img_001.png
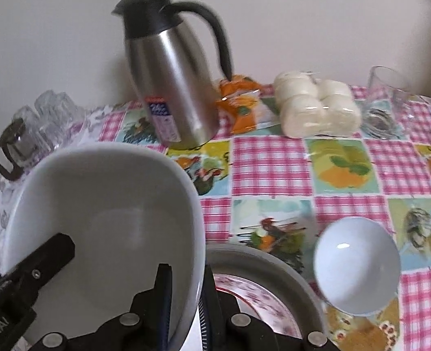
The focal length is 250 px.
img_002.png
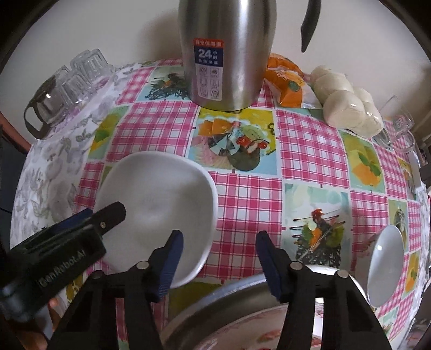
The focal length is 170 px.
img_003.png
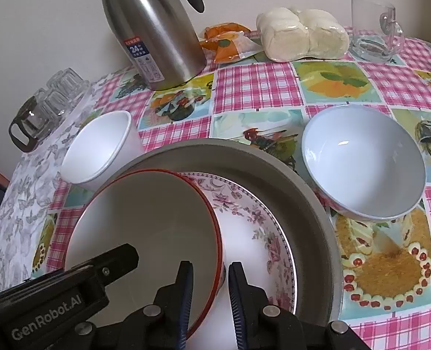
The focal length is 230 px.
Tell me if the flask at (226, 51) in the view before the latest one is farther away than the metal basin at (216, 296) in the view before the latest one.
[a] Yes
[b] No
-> [a] Yes
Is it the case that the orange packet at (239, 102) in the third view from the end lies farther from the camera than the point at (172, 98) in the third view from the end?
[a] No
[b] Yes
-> [b] Yes
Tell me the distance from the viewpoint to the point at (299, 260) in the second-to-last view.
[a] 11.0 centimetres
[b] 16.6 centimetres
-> [b] 16.6 centimetres
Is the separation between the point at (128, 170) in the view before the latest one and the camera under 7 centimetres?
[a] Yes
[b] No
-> [b] No
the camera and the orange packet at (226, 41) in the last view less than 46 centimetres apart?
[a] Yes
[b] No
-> [a] Yes
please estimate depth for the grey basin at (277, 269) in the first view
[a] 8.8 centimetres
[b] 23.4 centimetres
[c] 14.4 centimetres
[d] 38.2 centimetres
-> [b] 23.4 centimetres
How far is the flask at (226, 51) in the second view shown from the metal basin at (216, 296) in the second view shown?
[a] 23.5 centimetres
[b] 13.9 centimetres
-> [a] 23.5 centimetres
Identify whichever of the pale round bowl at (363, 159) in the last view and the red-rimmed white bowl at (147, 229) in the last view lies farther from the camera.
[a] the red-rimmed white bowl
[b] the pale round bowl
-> [b] the pale round bowl
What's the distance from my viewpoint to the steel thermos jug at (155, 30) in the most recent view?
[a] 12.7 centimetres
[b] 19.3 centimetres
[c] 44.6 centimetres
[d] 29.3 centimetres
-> [d] 29.3 centimetres
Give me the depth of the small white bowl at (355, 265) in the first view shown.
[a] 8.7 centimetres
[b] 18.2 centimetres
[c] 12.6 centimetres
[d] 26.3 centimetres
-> [d] 26.3 centimetres
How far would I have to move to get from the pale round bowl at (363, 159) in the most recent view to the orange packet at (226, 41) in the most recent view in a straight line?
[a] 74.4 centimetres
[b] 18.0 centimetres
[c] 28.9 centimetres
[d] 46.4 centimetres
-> [c] 28.9 centimetres
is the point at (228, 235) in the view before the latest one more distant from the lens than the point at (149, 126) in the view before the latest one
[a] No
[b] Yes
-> [a] No
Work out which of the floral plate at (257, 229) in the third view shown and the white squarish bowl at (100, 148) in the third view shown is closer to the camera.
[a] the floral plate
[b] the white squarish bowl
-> [a] the floral plate
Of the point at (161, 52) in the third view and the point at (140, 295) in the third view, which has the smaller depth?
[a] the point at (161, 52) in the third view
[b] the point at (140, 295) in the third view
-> [b] the point at (140, 295) in the third view
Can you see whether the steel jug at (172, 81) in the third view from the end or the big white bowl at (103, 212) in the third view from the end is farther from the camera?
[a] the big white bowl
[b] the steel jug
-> [b] the steel jug
